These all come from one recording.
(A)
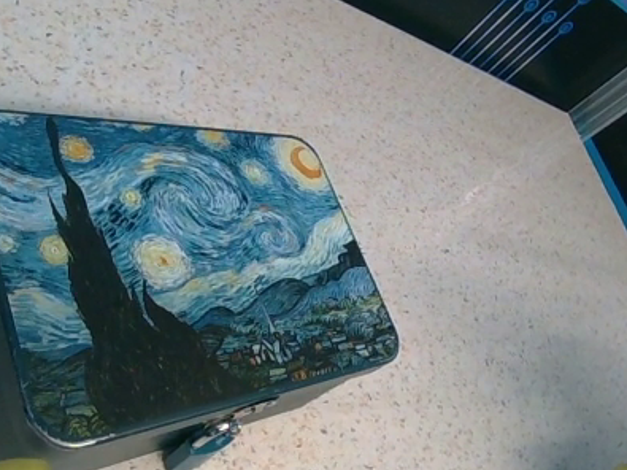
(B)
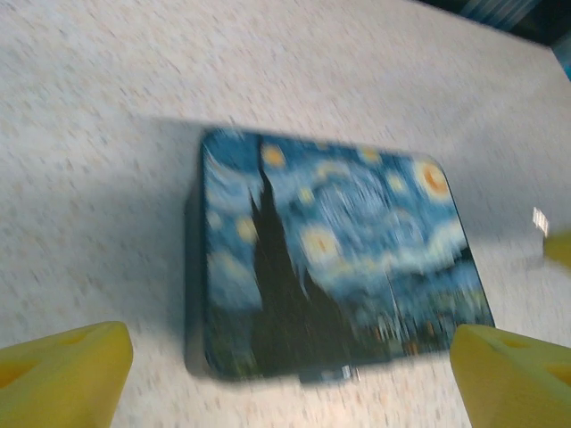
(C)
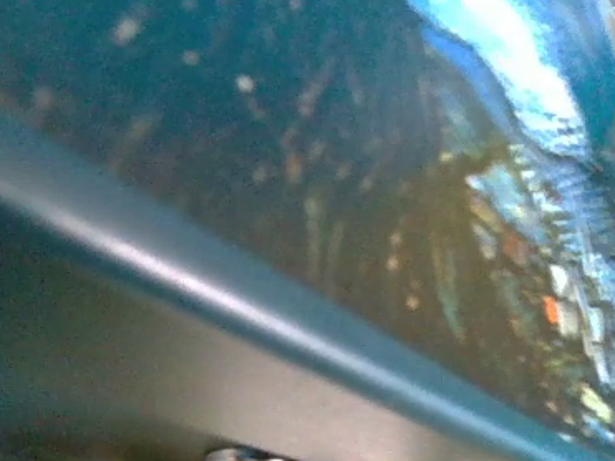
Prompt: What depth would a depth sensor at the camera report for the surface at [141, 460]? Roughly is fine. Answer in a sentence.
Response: I'd say 65 millimeters.

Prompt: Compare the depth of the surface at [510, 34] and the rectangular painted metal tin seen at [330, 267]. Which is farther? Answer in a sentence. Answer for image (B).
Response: The surface at [510, 34] is deeper.

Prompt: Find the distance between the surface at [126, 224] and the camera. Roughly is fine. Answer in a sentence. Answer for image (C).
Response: Its depth is about 35 millimeters.

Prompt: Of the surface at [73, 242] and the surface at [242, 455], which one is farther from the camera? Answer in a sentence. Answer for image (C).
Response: My answer is the surface at [242, 455].

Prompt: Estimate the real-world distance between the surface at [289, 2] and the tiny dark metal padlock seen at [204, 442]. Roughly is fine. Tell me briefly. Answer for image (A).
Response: Around 424 millimeters, point to point.

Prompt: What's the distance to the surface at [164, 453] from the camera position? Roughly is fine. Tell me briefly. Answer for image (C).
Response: 63 millimeters from the camera.

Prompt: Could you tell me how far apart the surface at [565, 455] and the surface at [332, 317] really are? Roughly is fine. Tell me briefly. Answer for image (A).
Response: Estimated: 288 millimeters.

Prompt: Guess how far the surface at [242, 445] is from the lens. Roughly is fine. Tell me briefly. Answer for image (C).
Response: Looks like 59 millimeters.

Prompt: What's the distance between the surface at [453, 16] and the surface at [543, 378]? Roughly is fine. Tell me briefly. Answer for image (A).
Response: Best guess: 425 millimeters.

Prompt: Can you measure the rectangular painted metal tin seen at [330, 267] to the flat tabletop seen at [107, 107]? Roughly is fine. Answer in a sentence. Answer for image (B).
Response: I get 197 millimeters.

